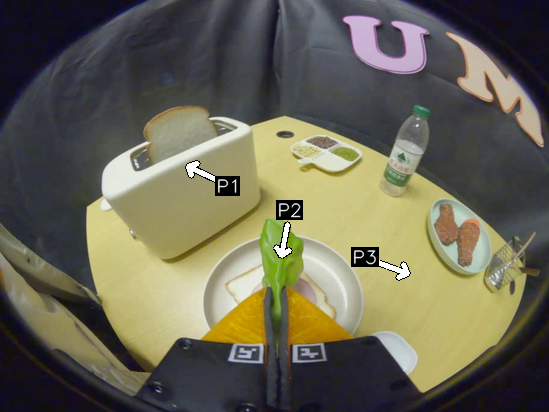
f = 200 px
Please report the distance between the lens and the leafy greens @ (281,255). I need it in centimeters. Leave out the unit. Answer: 14.4
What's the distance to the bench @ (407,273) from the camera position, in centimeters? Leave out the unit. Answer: 25.9
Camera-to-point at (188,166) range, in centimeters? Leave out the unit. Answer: 21.0
